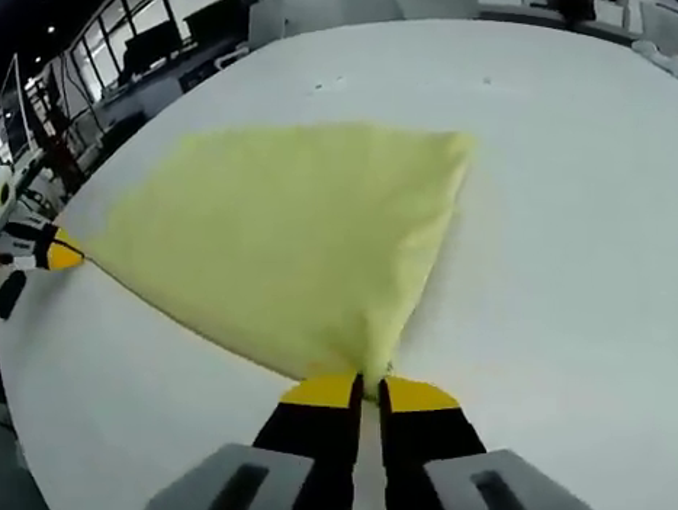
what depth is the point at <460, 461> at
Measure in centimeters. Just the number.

6

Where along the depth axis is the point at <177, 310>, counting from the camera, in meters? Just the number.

0.20

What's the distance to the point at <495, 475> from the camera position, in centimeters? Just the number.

5

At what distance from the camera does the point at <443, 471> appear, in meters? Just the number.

0.05

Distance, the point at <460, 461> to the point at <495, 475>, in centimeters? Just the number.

1

